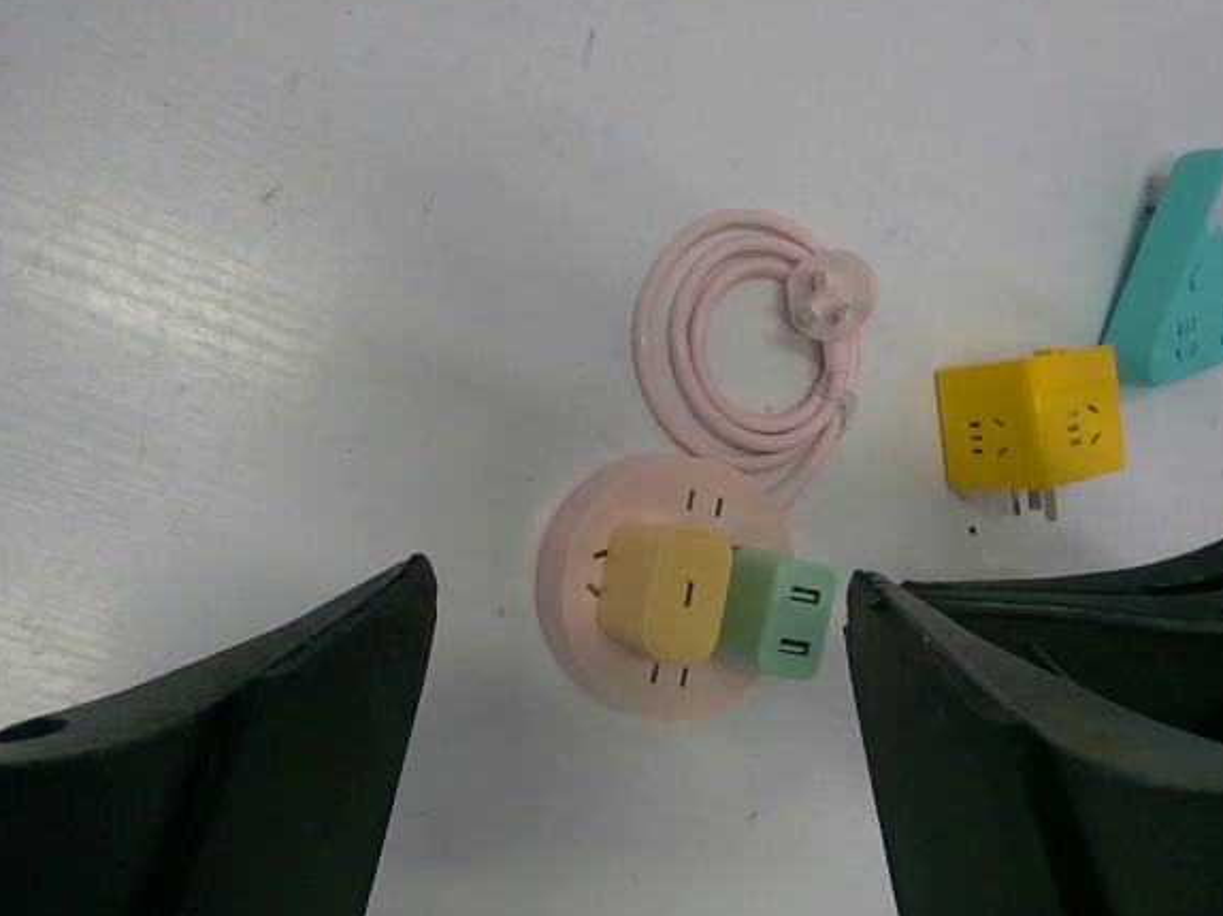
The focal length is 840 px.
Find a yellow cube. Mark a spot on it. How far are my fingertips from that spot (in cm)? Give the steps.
Where the fingertips would meet: pixel (639, 586), depth: about 14.9 cm
Yellow cube: pixel (667, 576), depth: about 26.5 cm
Forward = object depth - fingertip depth = 26.5 - 14.9 = 11.6 cm
Right of the fingertips: about 0.4 cm
Down from the fingertips: about 1.1 cm
Total distance = sqrt(forward^2 + right^2 + down^2) = sqrt(11.6^2 + 0.4^2 + 1.1^2) = 11.7 cm
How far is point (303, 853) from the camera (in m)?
0.099
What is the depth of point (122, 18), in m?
0.254
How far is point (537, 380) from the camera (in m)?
0.316
